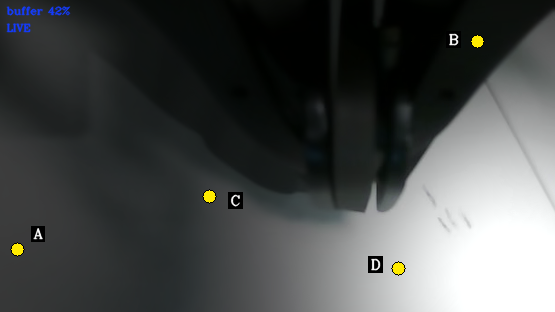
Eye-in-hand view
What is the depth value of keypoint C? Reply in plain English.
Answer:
Its depth is about 135 millimetres.
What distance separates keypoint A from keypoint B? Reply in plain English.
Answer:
~110 millimetres
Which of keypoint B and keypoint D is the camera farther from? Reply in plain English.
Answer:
Looks like keypoint D.
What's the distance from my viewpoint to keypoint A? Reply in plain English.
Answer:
It's 124 millimetres away.
